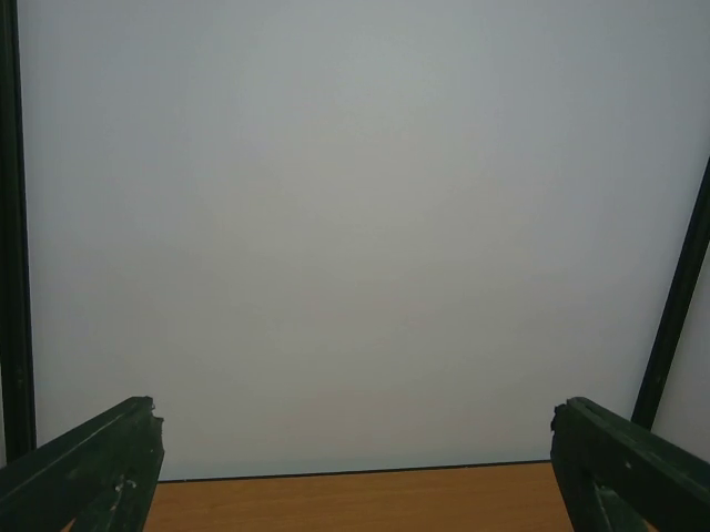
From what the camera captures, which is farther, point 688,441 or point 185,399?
point 688,441

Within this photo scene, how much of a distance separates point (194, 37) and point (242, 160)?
0.568 ft

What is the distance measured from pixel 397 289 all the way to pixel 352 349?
5.24 inches

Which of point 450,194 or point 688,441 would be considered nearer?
point 450,194

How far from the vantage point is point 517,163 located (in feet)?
2.47

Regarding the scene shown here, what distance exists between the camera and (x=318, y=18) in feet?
2.02

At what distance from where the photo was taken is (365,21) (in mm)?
629

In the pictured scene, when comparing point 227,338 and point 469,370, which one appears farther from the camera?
point 469,370

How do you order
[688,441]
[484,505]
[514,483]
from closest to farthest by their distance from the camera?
[484,505]
[514,483]
[688,441]

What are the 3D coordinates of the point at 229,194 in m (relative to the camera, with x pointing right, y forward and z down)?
(-0.184, 0.652, -0.109)

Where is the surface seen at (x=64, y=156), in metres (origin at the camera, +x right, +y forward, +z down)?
(-0.392, 0.587, -0.151)

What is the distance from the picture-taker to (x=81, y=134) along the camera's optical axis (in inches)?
23.04

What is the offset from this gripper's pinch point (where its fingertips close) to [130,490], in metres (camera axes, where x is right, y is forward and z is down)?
(-0.044, -0.012, 0.009)

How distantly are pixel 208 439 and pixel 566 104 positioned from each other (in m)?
0.85

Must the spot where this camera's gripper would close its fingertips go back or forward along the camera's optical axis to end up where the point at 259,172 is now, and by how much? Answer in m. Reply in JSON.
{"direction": "forward", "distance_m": 0.559}

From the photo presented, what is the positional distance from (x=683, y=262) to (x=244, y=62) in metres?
0.93

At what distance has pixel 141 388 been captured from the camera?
68.5 cm

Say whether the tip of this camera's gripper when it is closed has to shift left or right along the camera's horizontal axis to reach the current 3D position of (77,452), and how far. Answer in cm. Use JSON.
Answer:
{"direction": "left", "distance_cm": 4.4}

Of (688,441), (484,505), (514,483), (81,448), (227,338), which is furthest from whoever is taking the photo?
(688,441)

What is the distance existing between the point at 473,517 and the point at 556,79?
75.3cm

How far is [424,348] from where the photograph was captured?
80.5cm

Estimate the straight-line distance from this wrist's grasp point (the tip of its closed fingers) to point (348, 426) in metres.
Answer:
0.76

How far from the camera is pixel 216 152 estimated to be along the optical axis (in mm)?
632

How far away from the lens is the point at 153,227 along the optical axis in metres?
0.64

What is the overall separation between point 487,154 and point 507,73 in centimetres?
13.1

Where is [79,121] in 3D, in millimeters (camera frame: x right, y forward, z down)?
(-368, 580, -197)

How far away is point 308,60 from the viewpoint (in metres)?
0.63
